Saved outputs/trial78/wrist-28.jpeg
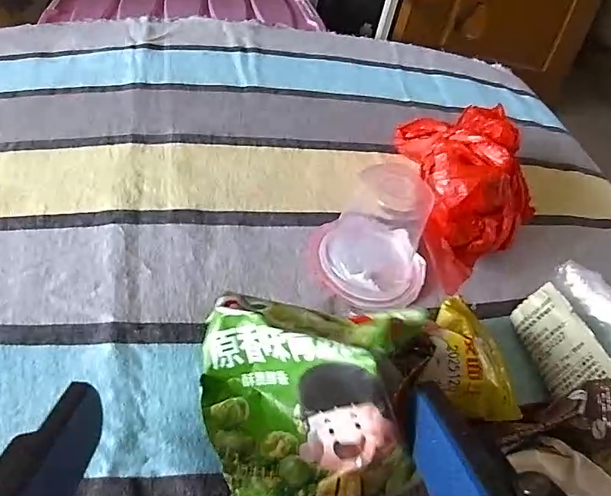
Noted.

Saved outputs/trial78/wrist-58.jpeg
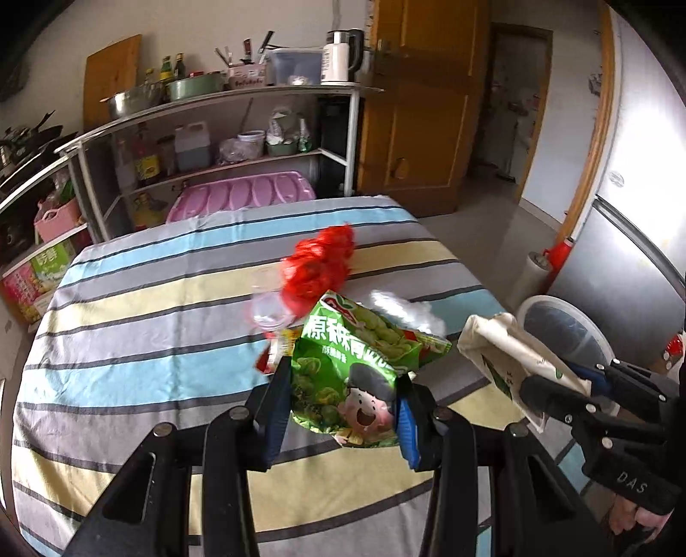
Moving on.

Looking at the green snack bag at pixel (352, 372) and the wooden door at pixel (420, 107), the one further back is the wooden door.
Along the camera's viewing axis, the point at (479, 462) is 62 millimetres out.
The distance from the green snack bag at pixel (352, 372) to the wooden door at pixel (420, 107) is 1361 millimetres.
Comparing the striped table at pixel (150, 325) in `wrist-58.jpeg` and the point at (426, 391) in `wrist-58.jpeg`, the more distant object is the striped table at pixel (150, 325) in `wrist-58.jpeg`.
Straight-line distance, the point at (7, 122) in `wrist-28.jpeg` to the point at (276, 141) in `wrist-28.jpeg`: 140 millimetres.
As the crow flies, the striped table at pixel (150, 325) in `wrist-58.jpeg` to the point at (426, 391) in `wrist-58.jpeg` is 249 millimetres.
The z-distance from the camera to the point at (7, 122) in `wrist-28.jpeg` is 196 millimetres.
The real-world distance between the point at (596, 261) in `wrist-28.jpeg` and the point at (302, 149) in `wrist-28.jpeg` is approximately 175 millimetres.
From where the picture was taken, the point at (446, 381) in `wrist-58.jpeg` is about 192 millimetres away.
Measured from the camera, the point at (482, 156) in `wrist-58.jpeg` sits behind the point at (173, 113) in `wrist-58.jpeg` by 1704 millimetres.
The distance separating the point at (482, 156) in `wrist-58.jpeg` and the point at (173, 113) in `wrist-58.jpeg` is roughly 3088 millimetres.
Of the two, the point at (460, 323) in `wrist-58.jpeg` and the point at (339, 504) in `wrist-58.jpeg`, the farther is the point at (460, 323) in `wrist-58.jpeg`.
